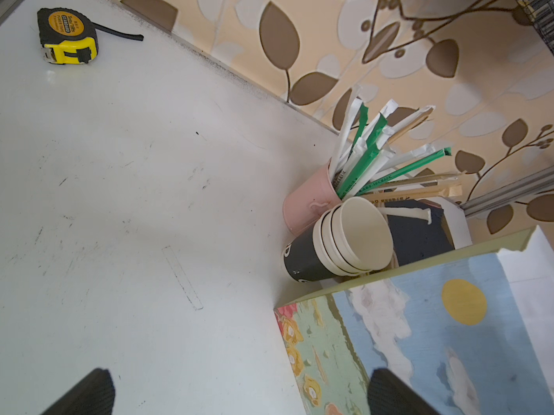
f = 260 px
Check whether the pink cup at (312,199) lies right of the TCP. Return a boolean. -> true
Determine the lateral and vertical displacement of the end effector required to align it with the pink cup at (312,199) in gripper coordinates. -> 10.6 cm to the right and 4.7 cm down
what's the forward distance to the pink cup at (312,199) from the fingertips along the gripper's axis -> approximately 31.1 cm
